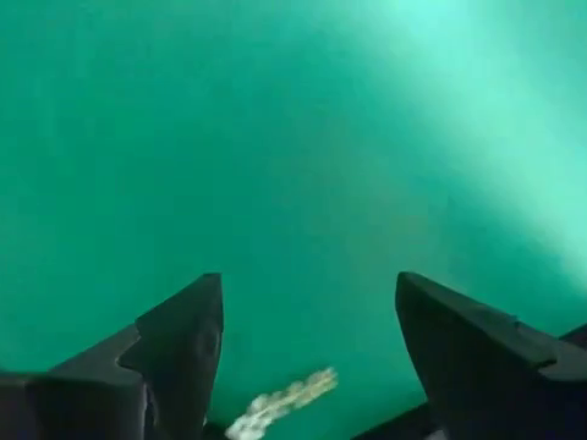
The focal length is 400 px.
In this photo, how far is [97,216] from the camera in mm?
252

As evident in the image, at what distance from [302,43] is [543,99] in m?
0.126

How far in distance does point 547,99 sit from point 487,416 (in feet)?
0.625

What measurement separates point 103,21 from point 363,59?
0.448 ft

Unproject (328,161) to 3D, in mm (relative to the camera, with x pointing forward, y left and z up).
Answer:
(227, -20, 33)

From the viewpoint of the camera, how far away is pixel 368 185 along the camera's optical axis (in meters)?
0.231

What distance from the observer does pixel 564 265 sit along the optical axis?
0.245m

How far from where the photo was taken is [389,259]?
252 millimetres

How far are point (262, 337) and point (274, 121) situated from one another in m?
0.156

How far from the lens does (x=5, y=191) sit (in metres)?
0.249

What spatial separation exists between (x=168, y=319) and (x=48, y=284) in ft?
0.847

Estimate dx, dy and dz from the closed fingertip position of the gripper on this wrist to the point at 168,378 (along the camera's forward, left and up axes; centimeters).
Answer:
(-4.7, 2.6, -0.7)

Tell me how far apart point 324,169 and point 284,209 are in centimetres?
3.5

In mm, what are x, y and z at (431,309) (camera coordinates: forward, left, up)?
(89, -30, -20)

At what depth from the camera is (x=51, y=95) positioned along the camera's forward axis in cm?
22.0

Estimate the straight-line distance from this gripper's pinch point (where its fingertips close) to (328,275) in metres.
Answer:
0.152

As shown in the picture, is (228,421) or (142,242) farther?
(228,421)

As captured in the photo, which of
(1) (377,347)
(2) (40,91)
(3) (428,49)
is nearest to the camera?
(3) (428,49)

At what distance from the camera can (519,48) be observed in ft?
0.643

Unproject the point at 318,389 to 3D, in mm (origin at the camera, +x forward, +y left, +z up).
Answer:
(301, -19, -129)

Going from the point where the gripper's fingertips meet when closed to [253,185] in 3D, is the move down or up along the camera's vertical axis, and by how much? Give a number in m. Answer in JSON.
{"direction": "up", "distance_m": 0.039}

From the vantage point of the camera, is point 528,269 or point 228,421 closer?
point 528,269

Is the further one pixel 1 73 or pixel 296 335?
pixel 296 335

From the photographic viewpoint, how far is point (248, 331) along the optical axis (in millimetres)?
285

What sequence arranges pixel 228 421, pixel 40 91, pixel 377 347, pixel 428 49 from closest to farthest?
pixel 428 49
pixel 40 91
pixel 377 347
pixel 228 421

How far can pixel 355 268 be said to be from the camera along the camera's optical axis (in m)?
0.256

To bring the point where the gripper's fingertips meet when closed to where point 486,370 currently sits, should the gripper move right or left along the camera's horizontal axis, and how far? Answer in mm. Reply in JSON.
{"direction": "right", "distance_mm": 28}
